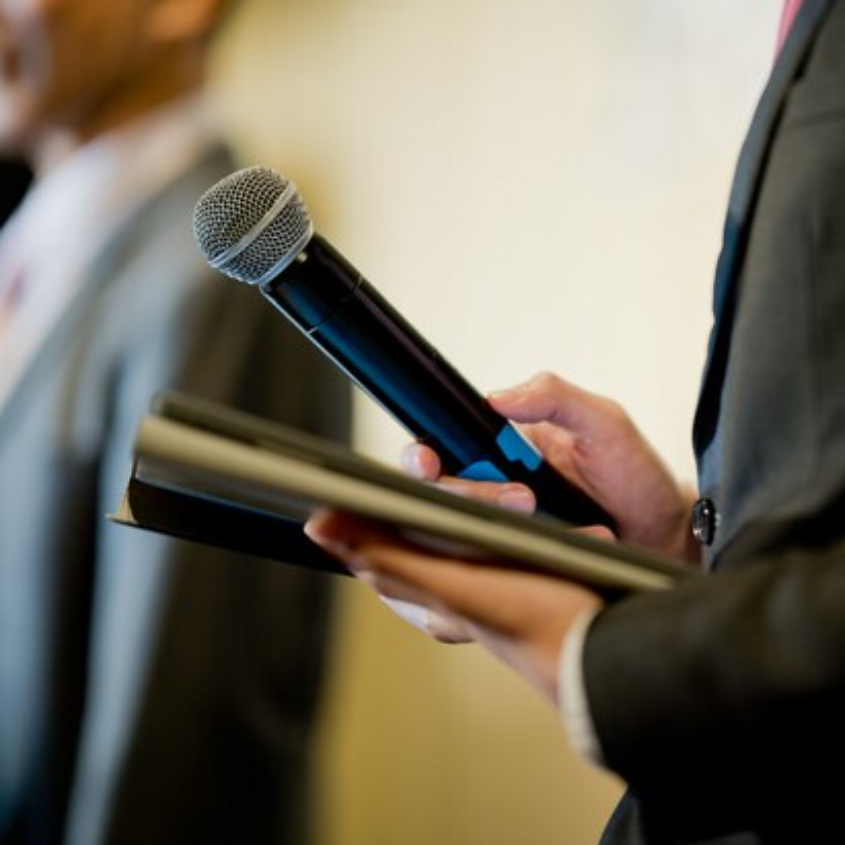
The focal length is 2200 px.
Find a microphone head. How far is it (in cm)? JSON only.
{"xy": [251, 225], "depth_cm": 103.9}
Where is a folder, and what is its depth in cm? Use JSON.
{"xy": [311, 473], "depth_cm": 84.1}
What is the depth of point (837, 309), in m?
0.914
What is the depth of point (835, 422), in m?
0.910
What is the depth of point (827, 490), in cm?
90.5
